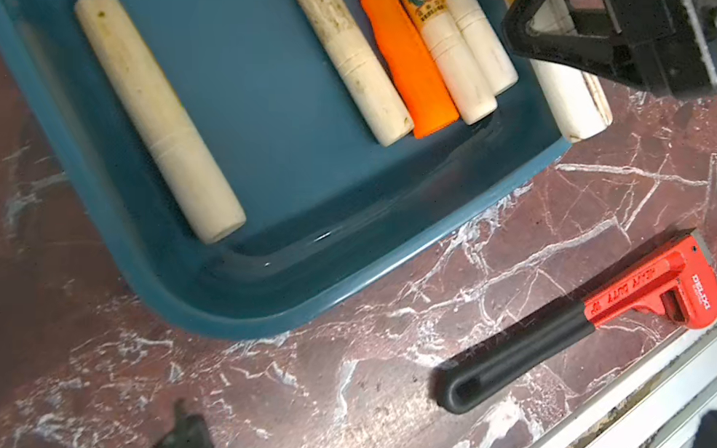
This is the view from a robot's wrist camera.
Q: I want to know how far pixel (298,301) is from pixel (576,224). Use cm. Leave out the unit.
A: 20.7
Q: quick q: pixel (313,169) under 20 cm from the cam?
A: no
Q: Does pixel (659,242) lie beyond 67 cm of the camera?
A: no
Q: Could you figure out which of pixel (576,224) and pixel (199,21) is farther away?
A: pixel (576,224)
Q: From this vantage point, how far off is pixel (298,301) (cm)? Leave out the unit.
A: 22.1
